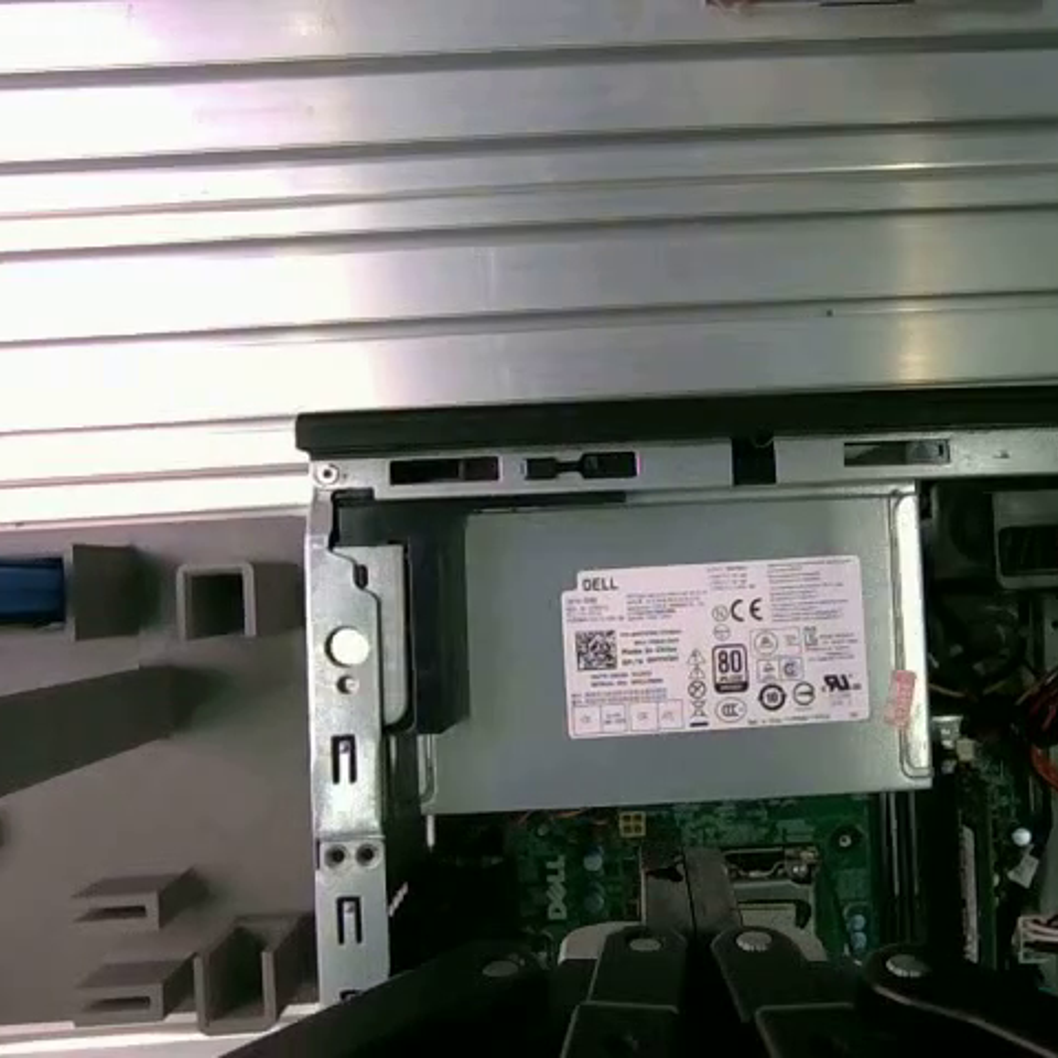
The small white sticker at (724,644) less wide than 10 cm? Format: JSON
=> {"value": true}
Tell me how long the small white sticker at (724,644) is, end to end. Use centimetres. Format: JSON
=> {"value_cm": 7.7}
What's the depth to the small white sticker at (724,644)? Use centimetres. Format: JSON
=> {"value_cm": 22.3}
